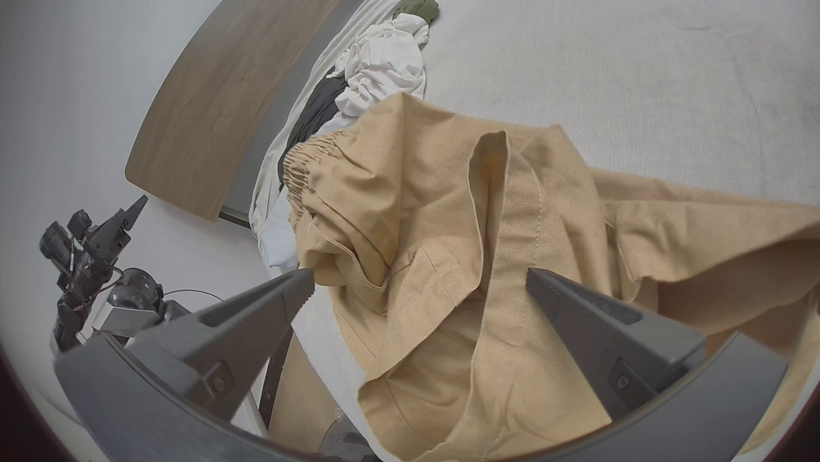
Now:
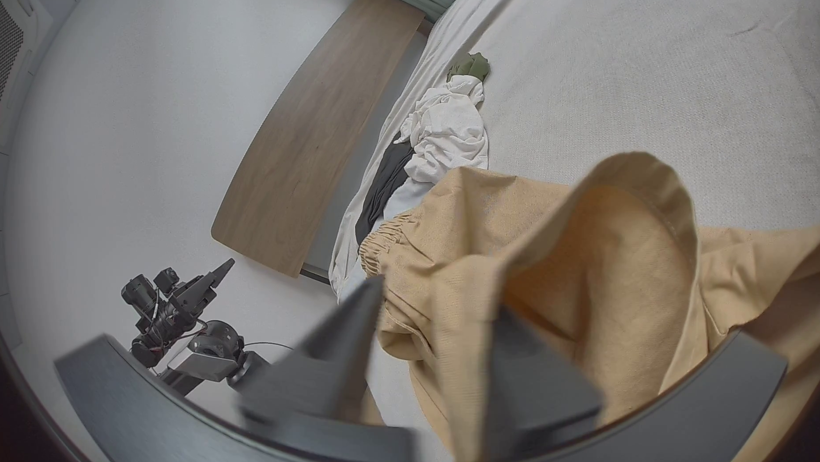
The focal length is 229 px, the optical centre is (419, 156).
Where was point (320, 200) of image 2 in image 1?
[242, 136]
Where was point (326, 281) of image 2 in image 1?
[246, 224]
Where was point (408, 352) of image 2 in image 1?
[334, 277]
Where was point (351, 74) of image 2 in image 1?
[290, 2]
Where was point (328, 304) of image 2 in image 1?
[249, 250]
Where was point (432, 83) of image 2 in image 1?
[376, 21]
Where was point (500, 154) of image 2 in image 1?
[436, 93]
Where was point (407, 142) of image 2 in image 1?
[341, 76]
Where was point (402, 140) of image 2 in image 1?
[336, 74]
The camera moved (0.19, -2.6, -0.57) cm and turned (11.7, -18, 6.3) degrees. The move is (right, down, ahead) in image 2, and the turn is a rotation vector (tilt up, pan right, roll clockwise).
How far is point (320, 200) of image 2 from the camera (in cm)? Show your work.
In image 1: (242, 136)
Lens distortion: too large to triangulate
Depth ≈ 86.1 cm
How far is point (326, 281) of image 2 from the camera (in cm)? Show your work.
In image 1: (246, 224)
Lens distortion: too large to triangulate
Depth ≈ 80.6 cm
